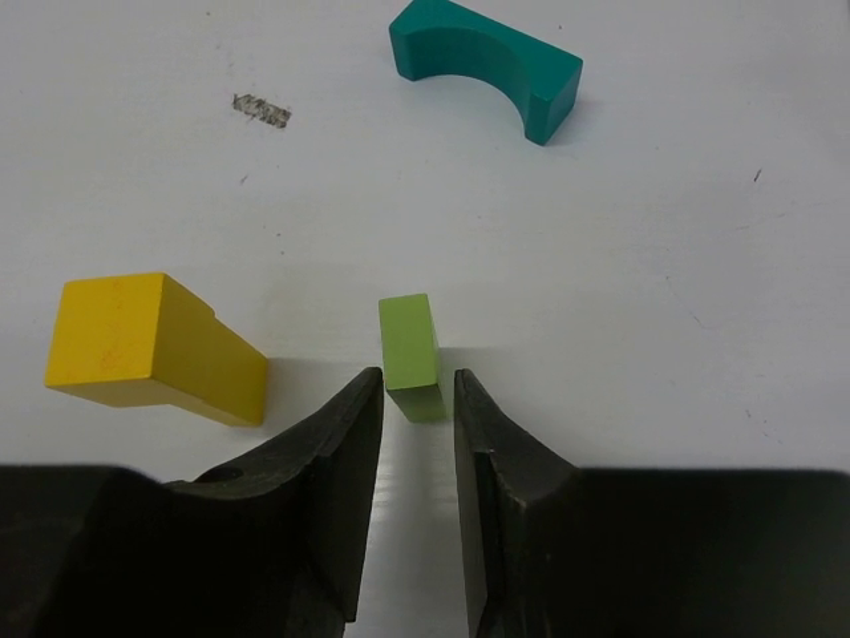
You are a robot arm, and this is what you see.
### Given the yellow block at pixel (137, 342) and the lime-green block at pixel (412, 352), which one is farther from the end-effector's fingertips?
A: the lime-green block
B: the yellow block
B

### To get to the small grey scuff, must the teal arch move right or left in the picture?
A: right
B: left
B

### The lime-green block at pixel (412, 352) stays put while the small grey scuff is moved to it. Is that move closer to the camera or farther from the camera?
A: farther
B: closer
B

